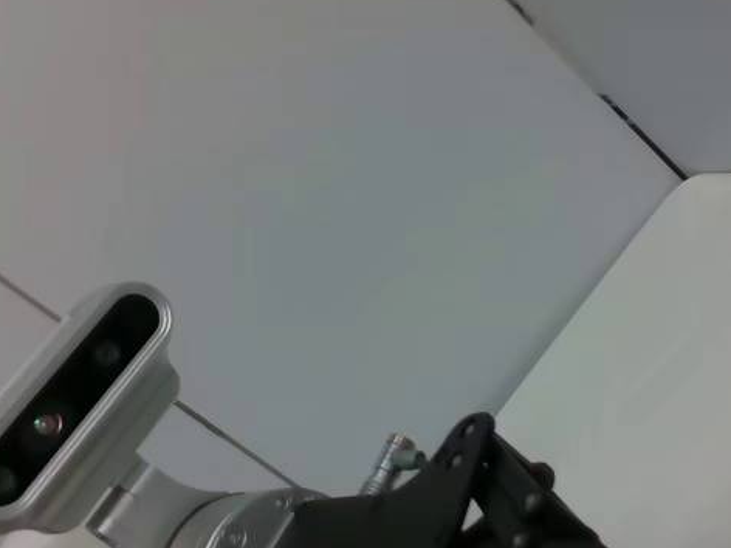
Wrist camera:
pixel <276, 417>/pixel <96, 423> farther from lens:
Pixel <276, 417>
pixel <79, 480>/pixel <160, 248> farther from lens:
Pixel <160, 248>
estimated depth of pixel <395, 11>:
72.0 cm
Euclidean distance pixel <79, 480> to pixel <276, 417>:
47.1 cm
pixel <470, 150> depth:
75.0 cm
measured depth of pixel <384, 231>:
74.1 cm
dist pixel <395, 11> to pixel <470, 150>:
12.1 cm
